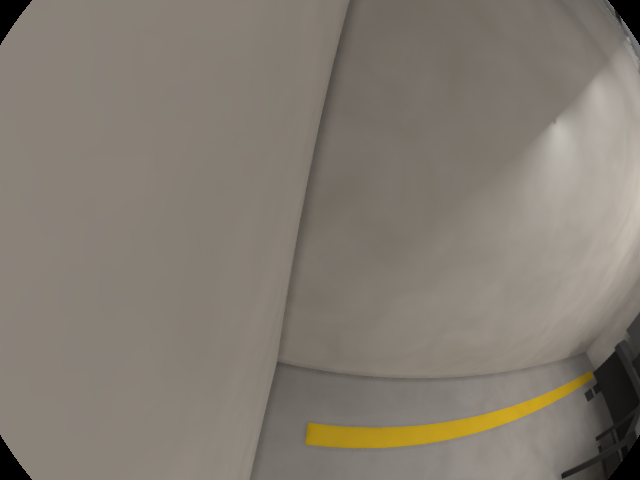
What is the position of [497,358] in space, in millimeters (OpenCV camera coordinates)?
(1406, 938, 1222)

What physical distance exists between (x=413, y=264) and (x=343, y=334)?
526mm

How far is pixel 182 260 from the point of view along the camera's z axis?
9.5 centimetres

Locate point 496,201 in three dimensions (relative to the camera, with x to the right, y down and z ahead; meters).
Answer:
(0.665, -0.145, 0.661)

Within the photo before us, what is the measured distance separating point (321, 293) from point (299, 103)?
799 mm

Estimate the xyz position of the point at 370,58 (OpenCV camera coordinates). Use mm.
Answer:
(146, -523, 493)

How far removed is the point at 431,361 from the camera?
3.962ft

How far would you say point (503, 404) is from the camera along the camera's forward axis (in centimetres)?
107.5

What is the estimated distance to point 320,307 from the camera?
39.15 inches

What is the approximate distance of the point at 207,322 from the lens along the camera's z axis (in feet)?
0.448

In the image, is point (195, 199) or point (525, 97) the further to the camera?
point (525, 97)

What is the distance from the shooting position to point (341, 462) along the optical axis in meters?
0.794

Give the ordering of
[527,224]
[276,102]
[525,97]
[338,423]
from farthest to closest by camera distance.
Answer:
[338,423]
[527,224]
[525,97]
[276,102]

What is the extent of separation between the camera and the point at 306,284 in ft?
3.050

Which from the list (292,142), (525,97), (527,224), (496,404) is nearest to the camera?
(292,142)

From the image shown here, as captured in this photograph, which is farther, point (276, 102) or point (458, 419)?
point (458, 419)

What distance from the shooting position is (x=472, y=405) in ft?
3.652

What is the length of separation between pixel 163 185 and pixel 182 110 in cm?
3.0

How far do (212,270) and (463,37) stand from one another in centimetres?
87.5

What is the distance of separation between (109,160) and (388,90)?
0.697 metres

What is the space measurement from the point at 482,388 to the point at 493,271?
1290mm

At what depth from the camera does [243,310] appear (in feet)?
0.777

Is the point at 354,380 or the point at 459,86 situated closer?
the point at 459,86
